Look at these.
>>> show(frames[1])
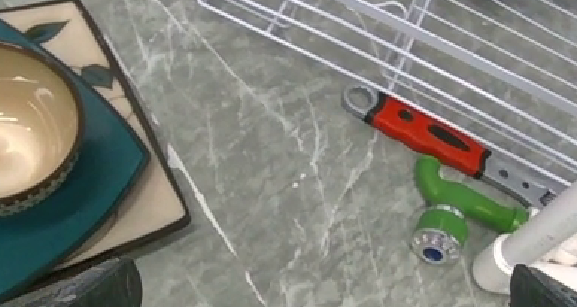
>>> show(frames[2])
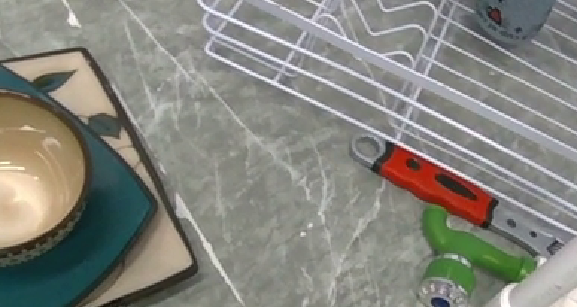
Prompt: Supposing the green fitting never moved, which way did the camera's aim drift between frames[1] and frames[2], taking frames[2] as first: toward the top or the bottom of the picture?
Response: the bottom

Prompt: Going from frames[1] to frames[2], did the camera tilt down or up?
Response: up

